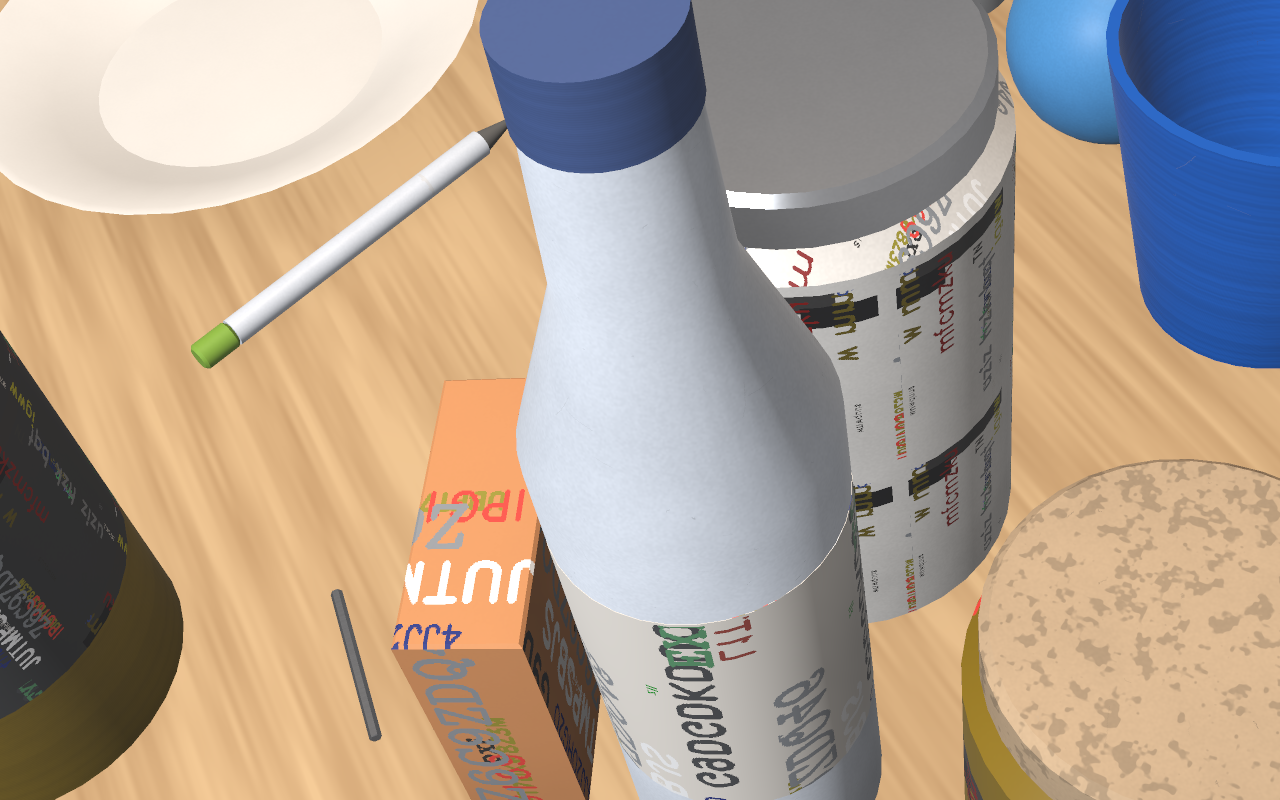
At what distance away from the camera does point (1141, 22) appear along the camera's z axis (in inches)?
17.53

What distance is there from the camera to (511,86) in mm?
238

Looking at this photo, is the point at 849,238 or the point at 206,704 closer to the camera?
the point at 849,238

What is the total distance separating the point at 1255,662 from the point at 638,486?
4.68 inches

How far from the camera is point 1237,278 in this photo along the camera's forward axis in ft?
1.427

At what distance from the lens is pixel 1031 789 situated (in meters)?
0.321

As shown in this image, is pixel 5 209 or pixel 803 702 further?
pixel 5 209

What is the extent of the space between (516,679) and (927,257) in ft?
0.411

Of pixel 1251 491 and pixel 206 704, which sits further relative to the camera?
pixel 206 704

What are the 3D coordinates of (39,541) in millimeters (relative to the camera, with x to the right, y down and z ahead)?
(-138, 33, 397)

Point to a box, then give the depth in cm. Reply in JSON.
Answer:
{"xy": [493, 613], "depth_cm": 36.5}

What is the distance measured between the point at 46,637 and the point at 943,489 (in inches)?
8.43

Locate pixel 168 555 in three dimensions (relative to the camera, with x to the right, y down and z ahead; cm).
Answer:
(-13.3, 4.4, 48.7)

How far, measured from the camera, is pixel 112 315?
0.551 m

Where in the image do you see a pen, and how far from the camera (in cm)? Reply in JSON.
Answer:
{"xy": [344, 246], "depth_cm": 54.2}

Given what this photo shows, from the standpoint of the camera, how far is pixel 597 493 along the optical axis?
292mm

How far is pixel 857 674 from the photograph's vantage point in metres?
0.359

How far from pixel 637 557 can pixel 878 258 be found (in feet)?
0.263

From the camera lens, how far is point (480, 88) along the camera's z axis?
0.592 metres
